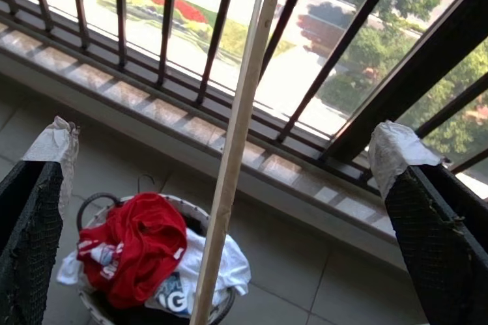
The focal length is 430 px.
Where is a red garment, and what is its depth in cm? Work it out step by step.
Location: (129, 254)
Endpoints: (92, 285), (175, 209)
Size in the image = √((175 - 92)² + (285 - 209)²) = 113 px
Real size ≈ 25.8 cm
Distance = focal length × real size / size in the image = 430 × 25.8 / 113 = 98.2 cm
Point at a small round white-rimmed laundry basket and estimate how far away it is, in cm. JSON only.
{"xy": [185, 207], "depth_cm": 107.6}
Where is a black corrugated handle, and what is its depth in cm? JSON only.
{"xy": [98, 195], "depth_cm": 100.6}
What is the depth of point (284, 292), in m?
1.316
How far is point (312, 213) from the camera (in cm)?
125.9
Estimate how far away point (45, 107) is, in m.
1.506
